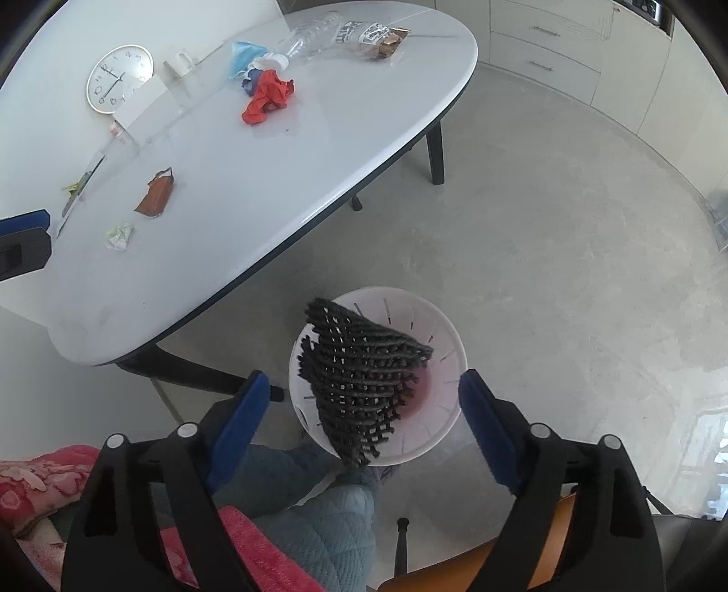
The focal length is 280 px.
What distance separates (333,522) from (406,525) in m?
0.605

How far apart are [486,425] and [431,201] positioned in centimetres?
110.6

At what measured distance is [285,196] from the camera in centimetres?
21.3

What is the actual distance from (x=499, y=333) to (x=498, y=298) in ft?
0.408

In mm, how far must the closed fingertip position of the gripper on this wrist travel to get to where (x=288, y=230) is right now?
129

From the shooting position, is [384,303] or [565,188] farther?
[565,188]

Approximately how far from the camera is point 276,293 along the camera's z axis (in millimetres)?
1063

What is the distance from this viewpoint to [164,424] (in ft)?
3.170

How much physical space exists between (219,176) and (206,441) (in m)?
0.273

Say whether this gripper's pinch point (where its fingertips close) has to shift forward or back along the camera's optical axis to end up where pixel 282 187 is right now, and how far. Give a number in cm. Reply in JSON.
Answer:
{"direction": "forward", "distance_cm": 8.9}

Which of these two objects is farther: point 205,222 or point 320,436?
point 320,436

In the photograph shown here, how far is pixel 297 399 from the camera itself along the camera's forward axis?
38.6cm

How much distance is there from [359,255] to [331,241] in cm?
13.7

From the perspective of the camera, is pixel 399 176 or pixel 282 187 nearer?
pixel 282 187

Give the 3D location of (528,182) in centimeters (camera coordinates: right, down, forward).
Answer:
(73.1, -51.8, 100.5)

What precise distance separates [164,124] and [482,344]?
1.063 metres

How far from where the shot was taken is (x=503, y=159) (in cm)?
107.0

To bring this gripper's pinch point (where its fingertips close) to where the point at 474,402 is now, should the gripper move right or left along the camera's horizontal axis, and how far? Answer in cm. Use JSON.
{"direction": "right", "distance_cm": 3.8}

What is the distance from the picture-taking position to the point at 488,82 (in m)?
1.297

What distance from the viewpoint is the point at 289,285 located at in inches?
41.89

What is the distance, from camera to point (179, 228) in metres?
0.236

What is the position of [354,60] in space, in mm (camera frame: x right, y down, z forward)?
(-13, -341, 291)

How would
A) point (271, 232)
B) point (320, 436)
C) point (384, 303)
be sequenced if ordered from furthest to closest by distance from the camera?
point (384, 303)
point (320, 436)
point (271, 232)

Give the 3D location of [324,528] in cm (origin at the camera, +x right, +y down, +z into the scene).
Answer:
(-5.0, 29.1, 26.9)

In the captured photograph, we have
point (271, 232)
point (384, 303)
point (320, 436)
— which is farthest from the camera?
point (384, 303)

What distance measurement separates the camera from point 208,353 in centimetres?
104.4

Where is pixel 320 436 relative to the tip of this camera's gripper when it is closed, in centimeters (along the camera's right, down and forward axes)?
(-6.3, 15.9, 23.7)
